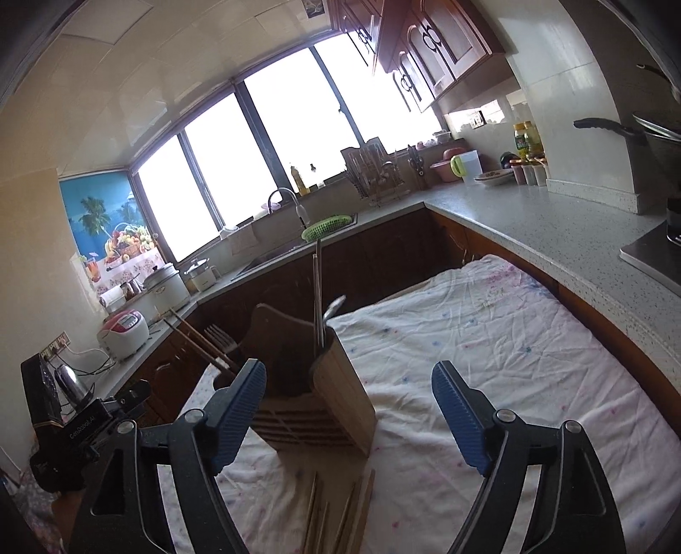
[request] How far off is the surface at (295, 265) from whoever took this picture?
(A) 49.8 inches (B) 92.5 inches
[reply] A
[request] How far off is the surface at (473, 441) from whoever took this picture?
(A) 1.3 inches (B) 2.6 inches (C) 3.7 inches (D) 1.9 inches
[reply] B
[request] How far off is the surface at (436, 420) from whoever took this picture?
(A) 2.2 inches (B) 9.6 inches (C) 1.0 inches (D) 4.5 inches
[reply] B
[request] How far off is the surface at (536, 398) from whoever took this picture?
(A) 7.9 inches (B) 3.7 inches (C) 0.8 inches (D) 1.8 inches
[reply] A
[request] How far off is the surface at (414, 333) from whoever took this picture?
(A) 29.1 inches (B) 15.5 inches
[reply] B
